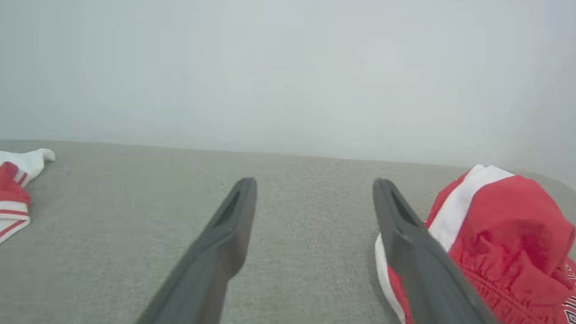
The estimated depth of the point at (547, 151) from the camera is 75.6 centimetres.
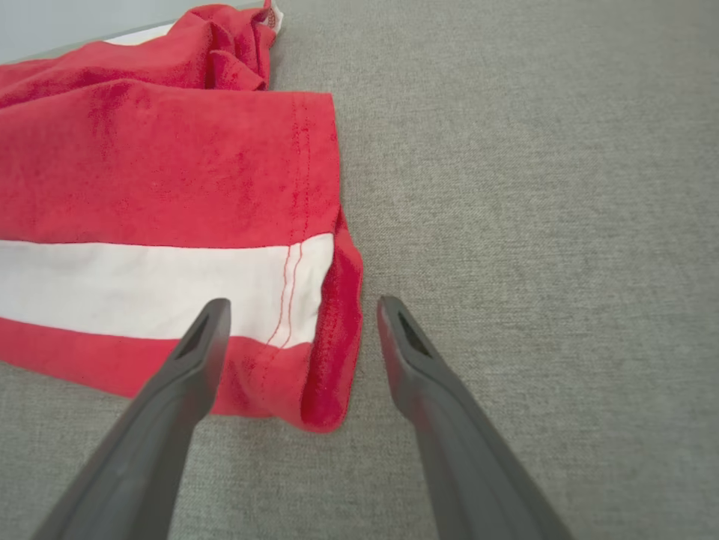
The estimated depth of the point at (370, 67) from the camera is 22.5 centimetres.
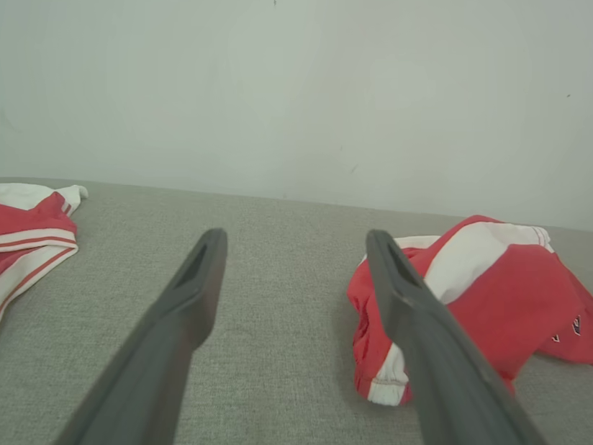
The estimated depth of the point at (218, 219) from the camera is 38.3 centimetres.
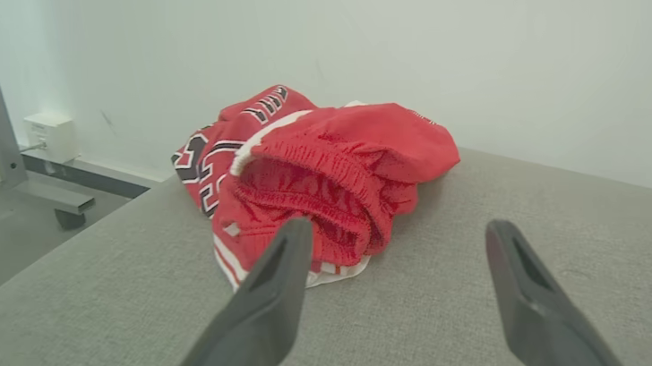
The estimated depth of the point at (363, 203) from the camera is 26.9 centimetres.
